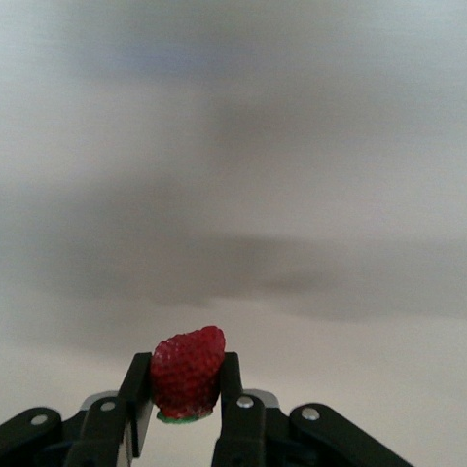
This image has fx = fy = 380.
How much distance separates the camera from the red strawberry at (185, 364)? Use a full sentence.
The depth of the red strawberry at (185, 364) is 0.135 metres.
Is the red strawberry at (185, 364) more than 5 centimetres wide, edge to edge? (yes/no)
no
